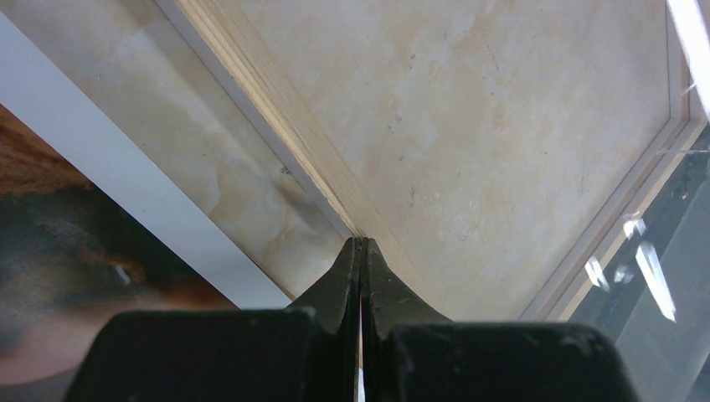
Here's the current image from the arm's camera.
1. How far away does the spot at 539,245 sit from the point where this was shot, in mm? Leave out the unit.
265
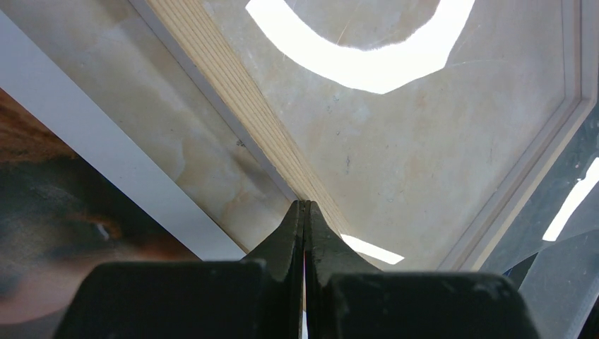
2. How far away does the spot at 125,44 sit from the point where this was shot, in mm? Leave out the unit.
111
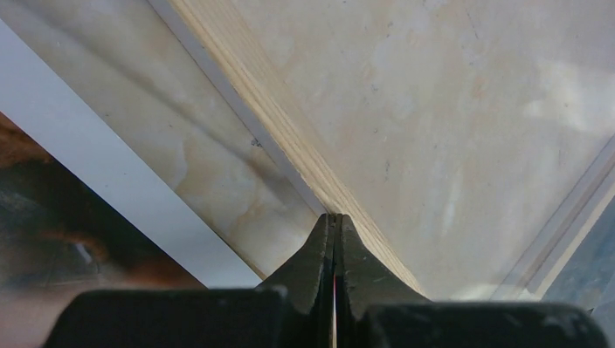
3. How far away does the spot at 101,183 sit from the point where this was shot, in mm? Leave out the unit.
118
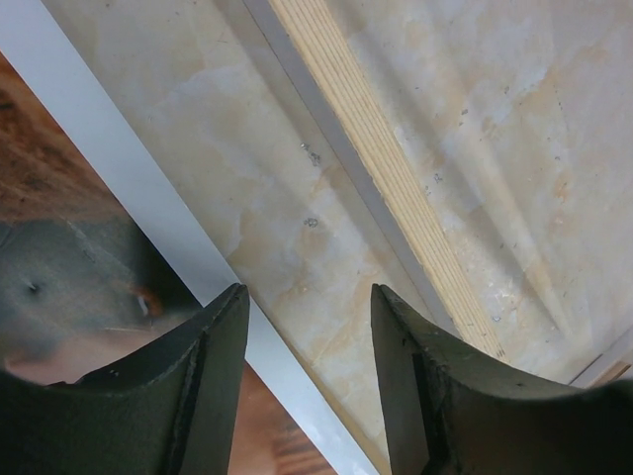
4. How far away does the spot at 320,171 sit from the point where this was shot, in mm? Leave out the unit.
159
